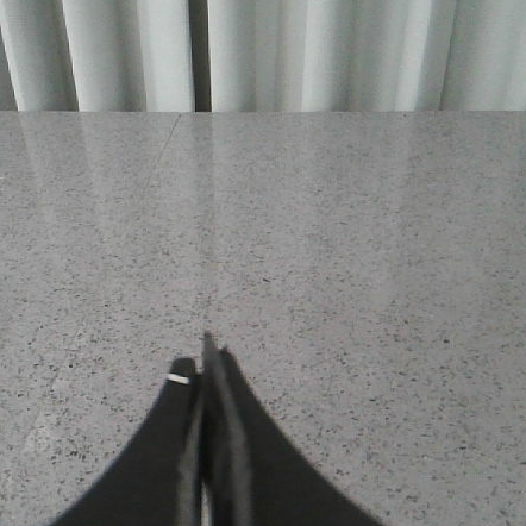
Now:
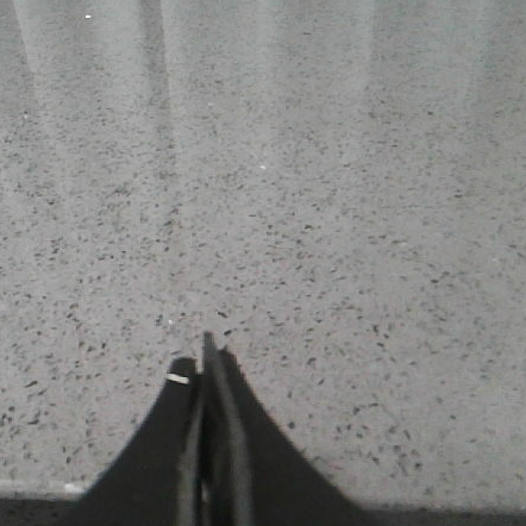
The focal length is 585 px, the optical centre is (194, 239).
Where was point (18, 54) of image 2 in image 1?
[96, 228]
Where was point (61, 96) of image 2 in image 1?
[134, 288]
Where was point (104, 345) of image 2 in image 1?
out of view
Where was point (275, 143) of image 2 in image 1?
[314, 365]
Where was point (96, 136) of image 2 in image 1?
[165, 341]
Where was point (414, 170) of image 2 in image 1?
[430, 413]
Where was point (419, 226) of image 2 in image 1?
[430, 482]
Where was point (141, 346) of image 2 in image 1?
out of view
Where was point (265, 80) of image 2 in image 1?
[307, 283]
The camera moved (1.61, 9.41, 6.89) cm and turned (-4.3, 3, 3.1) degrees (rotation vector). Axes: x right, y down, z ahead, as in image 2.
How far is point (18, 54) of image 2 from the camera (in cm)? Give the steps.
In image 1: (96, 228)
Lens distortion: small
Without the rotation = (96, 228) rotated by (4.3, -3, -3.1) degrees = (62, 190)
Parallax in y = 190 − 54 = 136 px
Pixels from centre = 190 − 239 = -49 px
Depth = (focal length × move down − pixels from centre × move ahead) / parallax = (585 × 9.41 − (-49) × 6.89) / 136 = (5504.85 − (-337.61)) / 136 = 5842.46 / 136 = 43.0 cm
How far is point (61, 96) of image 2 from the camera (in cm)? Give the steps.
In image 1: (134, 288)
Lens distortion: small
Without the rotation = (134, 288) rotated by (4.3, -3, -3.1) degrees = (105, 248)
Parallax in y = 248 − 96 = 152 px
Pixels from centre = 248 − 239 = 9 px
Depth = (focal length × move down − pixels from centre × move ahead) / parallax = (585 × 9.41 − 9 × 6.89) / 152 = (5504.85 − 62.01) / 152 = 5442.84 / 152 = 35.8 cm
